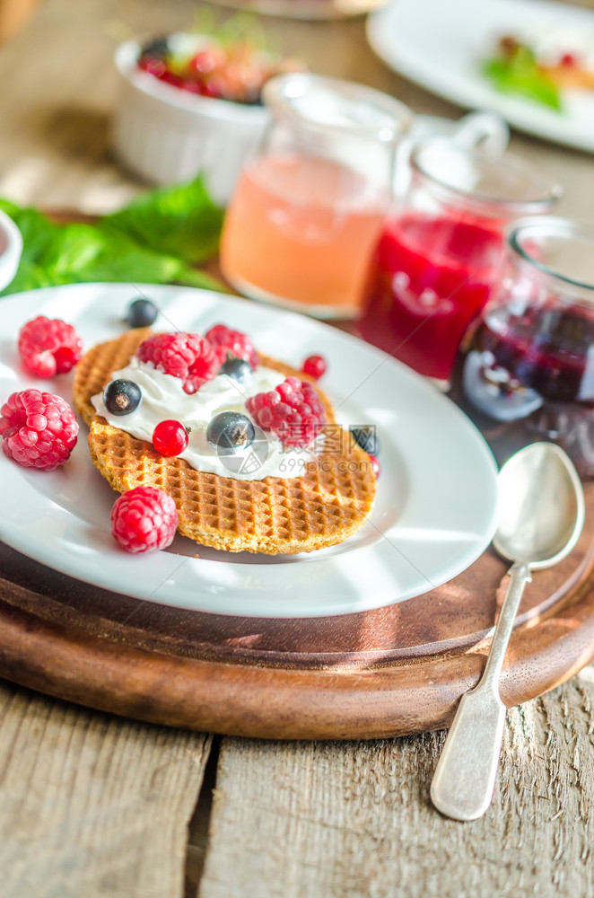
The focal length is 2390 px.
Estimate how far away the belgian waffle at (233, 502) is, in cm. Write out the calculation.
Edge pixels: (74, 405), (374, 474)
Physical size across the line of sight ≈ 8.2 cm
Apparent size = √((374 - 74)² + (474 - 405)²) = 308 px
Distance = focal length · physical size / apparent size = 2390 · 8.2 / 308 = 63.6 cm
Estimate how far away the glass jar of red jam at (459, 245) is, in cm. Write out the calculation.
Edge pixels: (504, 155), (386, 352)
Physical size across the line of sight ≈ 7.1 cm
Apparent size = √((504 - 386)² + (352 - 155)²) = 230 px
Distance = focal length · physical size / apparent size = 2390 · 7.1 / 230 = 73.8 cm
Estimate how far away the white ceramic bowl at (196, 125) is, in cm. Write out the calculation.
Edge pixels: (115, 57), (263, 134)
Physical size across the line of sight ≈ 5.9 cm
Apparent size = √((263 - 115)² + (134 - 57)²) = 167 px
Distance = focal length · physical size / apparent size = 2390 · 5.9 / 167 = 84.4 cm
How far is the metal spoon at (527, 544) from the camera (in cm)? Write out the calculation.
Edge pixels: (554, 444), (471, 819)
Physical size across the line of sight ≈ 10.7 cm
Apparent size = √((554 - 471)² + (819 - 444)²) = 384 px
Distance = focal length · physical size / apparent size = 2390 · 10.7 / 384 = 66.6 cm
